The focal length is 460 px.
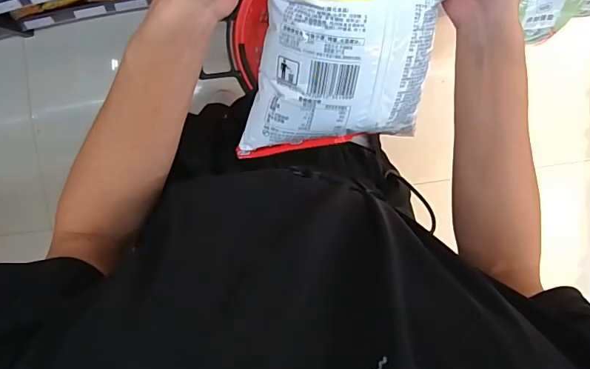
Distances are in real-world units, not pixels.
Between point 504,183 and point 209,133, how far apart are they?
33.5cm

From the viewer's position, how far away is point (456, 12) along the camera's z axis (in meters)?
0.327

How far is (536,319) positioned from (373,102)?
0.191 metres

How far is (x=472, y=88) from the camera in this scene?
0.347 meters

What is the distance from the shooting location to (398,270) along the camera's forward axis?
27.3cm

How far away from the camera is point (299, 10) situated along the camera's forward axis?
291 mm

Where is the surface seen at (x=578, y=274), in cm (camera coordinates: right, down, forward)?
(135.2, 42.0, 183.2)

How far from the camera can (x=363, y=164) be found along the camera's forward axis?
50.5 centimetres

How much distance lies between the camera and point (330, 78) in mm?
313

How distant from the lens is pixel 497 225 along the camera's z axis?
14.64 inches

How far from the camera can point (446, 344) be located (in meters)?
0.212

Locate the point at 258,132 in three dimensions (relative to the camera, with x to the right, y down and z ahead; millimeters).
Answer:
(-29, -41, 360)

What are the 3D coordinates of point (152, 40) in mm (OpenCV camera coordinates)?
(-93, -95, 279)

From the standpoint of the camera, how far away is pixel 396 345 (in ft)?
0.690
